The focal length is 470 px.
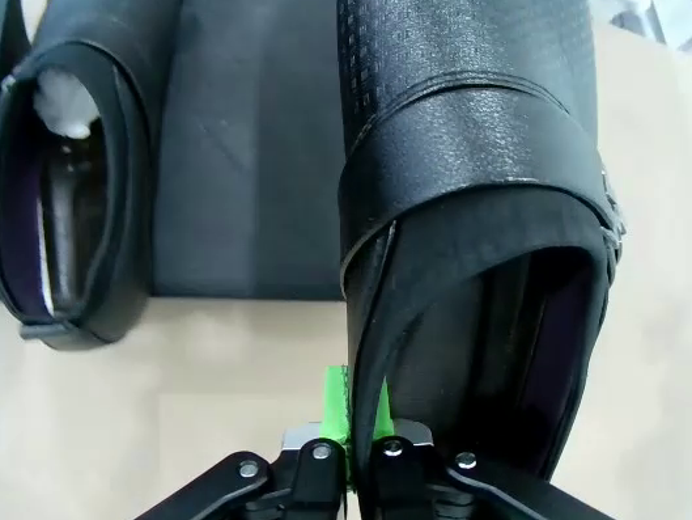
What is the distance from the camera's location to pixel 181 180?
0.262 meters

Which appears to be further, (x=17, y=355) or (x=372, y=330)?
(x=17, y=355)

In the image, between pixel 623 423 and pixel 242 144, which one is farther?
pixel 623 423

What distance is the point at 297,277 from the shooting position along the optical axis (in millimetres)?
279

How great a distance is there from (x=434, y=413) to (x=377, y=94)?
0.101 meters

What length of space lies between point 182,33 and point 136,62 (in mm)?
80

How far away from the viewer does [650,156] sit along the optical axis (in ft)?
1.392

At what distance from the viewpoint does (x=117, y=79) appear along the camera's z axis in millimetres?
175

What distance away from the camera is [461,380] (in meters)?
0.145

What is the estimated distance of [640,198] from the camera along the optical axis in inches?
16.19

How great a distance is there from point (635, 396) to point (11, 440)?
54.2cm

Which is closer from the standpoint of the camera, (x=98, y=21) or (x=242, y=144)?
(x=98, y=21)

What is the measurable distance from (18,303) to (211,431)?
0.583 feet

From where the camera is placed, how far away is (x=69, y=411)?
0.291 m

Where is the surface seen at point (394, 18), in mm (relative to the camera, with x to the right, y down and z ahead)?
(13, -66, 117)

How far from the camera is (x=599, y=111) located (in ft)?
1.371

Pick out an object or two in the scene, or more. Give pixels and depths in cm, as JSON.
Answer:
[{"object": "held shoe", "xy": [476, 208], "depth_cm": 9.3}]

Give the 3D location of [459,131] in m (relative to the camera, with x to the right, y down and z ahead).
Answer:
(0.025, -0.028, 0.098)
